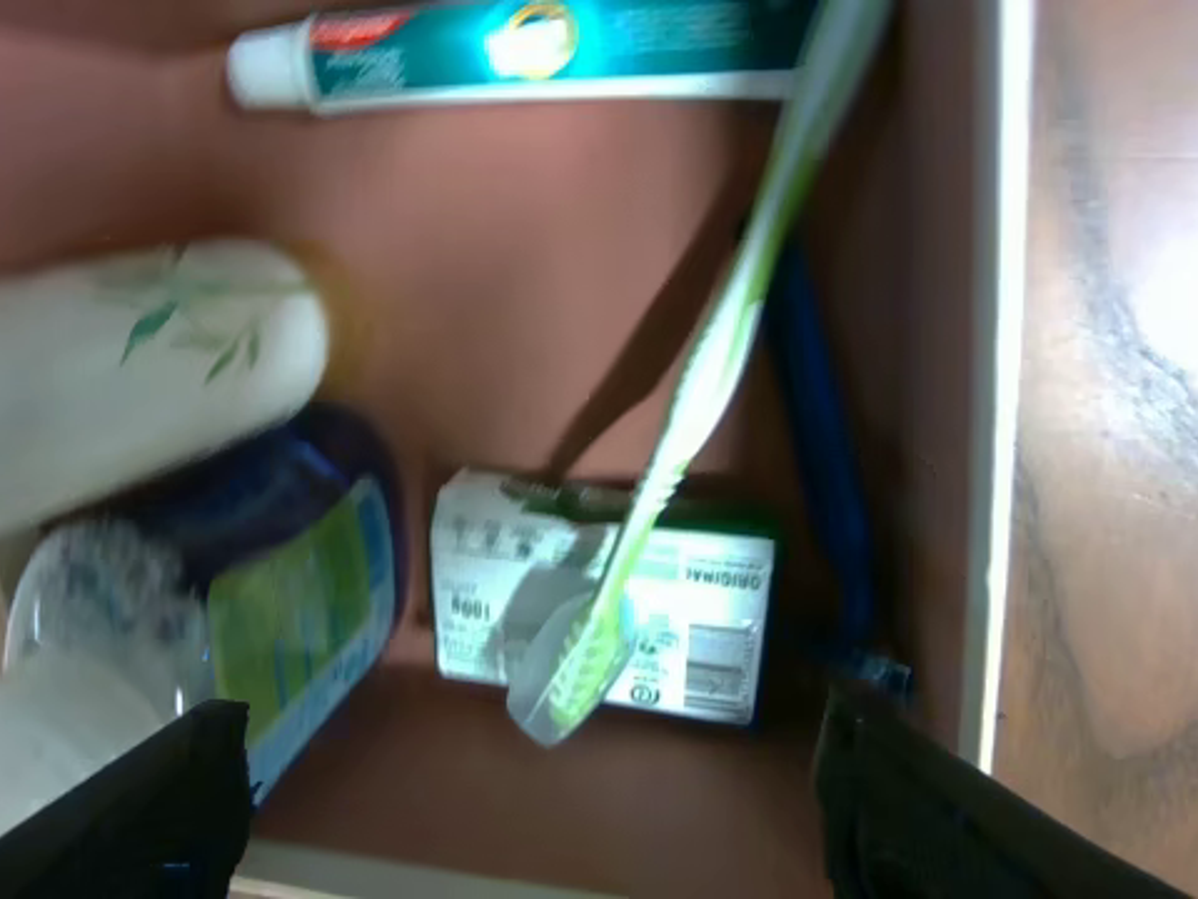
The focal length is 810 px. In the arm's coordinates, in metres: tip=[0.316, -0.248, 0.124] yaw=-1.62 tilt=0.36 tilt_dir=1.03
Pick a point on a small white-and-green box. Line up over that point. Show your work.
Small white-and-green box: pixel (672, 613)
Where the gripper would land: (648, 479)
Gap right in the picture ≈ 0.008 m
Gap up in the picture ≈ -0.035 m
Picture right, in the arm's axes = (cos(yaw), sin(yaw)) = (cos(-1.62), sin(-1.62)) = (-0.049, -0.999)
Picture up, in the arm's axes = (-sin(yaw), cos(yaw)) = (0.999, -0.049)
Move = gap right × picture right + gap up × picture up = 0.008 × (-0.049, -0.999) + (-0.035) × (0.999, -0.049) = (-0.035, -0.006) m
Target = tip + move = (0.316, -0.248) + (-0.035, -0.006) = (0.281, -0.254) m
Length of the move = √((-0.035)² + (-0.006)²) = 0.036 m
Lined up already (within 0.02 m)? 0.036 ≥ 0.02, so no
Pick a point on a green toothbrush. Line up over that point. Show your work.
Green toothbrush: pixel (725, 325)
Where the gripper would land: (648, 479)
Gap right in the picture ≈ 0.014 m
Gap up in the picture ≈ 0.036 m
Picture right, in the arm's axes = (cos(yaw), sin(yaw)) = (cos(-1.62), sin(-1.62)) = (-0.049, -0.999)
Picture up, in the arm's axes = (-sin(yaw), cos(yaw)) = (0.999, -0.049)
Move = gap right × picture right + gap up × picture up = 0.014 × (-0.049, -0.999) + 0.036 × (0.999, -0.049) = (0.035, -0.016) m
Target = tip + move = (0.316, -0.248) + (0.035, -0.016) = (0.351, -0.264) m
Length of the move = √(0.035² + (-0.016)²) = 0.038 m
Lined up already (within 0.02 m)? 0.038 ≥ 0.02, so no
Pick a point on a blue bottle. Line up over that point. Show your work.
Blue bottle: pixel (298, 600)
Where the gripper would land: (648, 479)
Gap right in the picture ≈ -0.073 m
Gap up in the picture ≈ -0.027 m
Picture right, in the arm's axes = (cos(yaw), sin(yaw)) = (cos(-1.62), sin(-1.62)) = (-0.049, -0.999)
Picture up, in the arm's axes = (-sin(yaw), cos(yaw)) = (0.999, -0.049)
Move = gap right × picture right + gap up × picture up = -0.073 × (-0.049, -0.999) + (-0.027) × (0.999, -0.049) = (-0.023, 0.074) m
Target = tip + move = (0.316, -0.248) + (-0.023, 0.074) = (0.293, -0.174) m
Length of the move = √((-0.023)² + 0.074²) = 0.077 m
Lined up already (within 0.02 m)? 0.077 ≥ 0.02, so no
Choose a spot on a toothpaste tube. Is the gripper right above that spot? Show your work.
Toothpaste tube: pixel (535, 46)
Where the gripper would land: (648, 479)
Gap right in the picture ≈ -0.032 m
Gap up in the picture ≈ 0.094 m
Picture right, in the arm's axes = (cos(yaw), sin(yaw)) = (cos(-1.62), sin(-1.62)) = (-0.049, -0.999)
Picture up, in the arm's axes = (-sin(yaw), cos(yaw)) = (0.999, -0.049)
Move = gap right × picture right + gap up × picture up = -0.032 × (-0.049, -0.999) + 0.094 × (0.999, -0.049) = (0.095, 0.027) m
Target = tip + move = (0.316, -0.248) + (0.095, 0.027) = (0.411, -0.221) m
Length of the move = √(0.095² + 0.027²) = 0.099 m
Lined up (within 0.02 m)? 0.099 ≥ 0.02, so no
